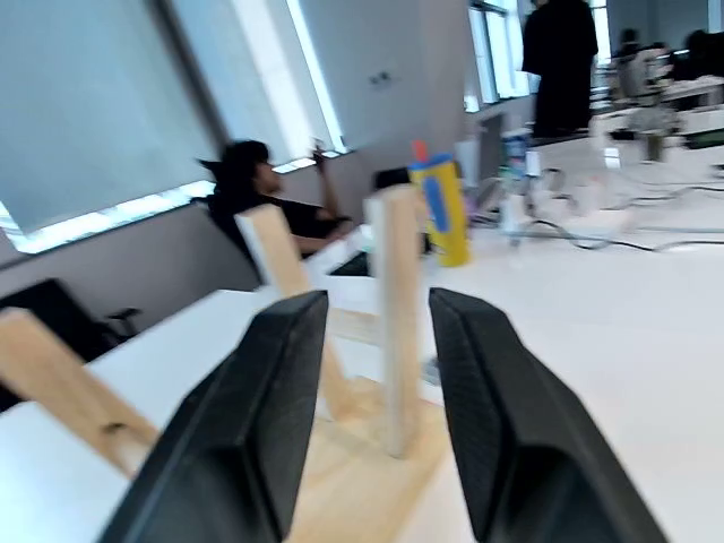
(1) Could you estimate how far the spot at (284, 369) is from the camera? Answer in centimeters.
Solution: 6.5 cm
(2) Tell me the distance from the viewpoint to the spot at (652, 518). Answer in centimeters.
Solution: 4.3 cm
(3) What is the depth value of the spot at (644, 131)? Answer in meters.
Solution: 0.944 m
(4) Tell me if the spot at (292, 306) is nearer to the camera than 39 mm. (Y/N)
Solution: N
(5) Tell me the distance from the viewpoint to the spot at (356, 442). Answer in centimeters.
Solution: 31.2 cm
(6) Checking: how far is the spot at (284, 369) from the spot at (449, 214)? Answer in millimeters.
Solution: 615 mm
